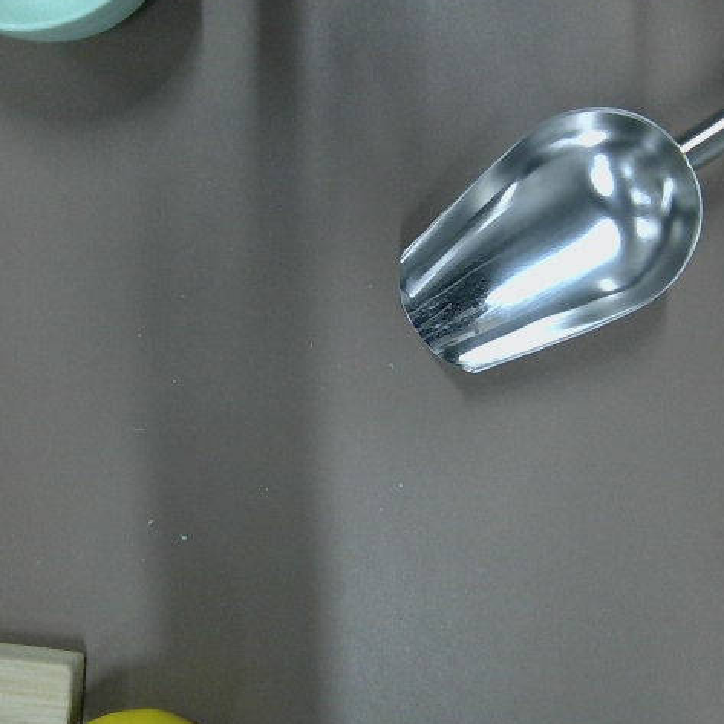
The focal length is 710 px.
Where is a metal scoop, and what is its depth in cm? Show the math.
Location: (580, 225)
Edge pixels: (578, 110), (695, 239)
Apparent size = √((695 - 578)² + (239 - 110)²) = 174 px
True size ≈ 8.1 cm
Depth = focal length · true size / apparent size = 710 · 8.1 / 174 = 33.1 cm
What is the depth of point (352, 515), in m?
0.374
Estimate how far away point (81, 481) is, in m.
0.376
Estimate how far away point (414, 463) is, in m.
0.373
